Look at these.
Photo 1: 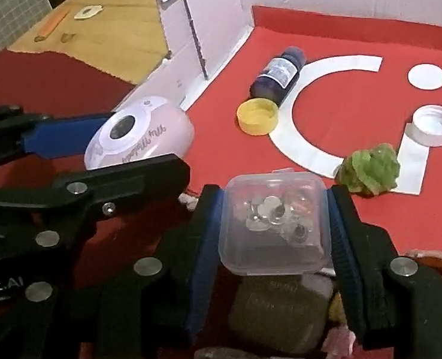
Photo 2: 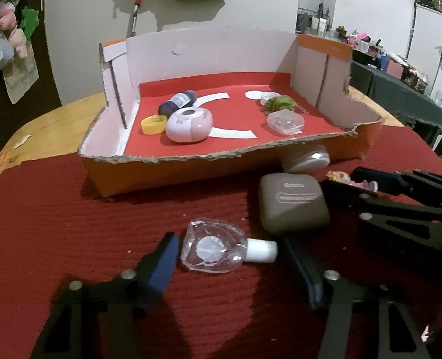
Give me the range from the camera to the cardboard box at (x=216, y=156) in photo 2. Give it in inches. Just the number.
4.5
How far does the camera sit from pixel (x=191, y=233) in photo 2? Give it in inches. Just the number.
4.4
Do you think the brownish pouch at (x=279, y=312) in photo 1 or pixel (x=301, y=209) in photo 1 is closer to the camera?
pixel (x=301, y=209) in photo 1
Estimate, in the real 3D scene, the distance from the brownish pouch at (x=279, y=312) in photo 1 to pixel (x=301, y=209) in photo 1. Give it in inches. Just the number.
3.5
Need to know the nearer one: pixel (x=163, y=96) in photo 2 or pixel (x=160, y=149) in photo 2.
pixel (x=160, y=149) in photo 2
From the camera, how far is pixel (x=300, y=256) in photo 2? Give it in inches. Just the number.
3.3
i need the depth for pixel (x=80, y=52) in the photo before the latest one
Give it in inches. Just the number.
17.3
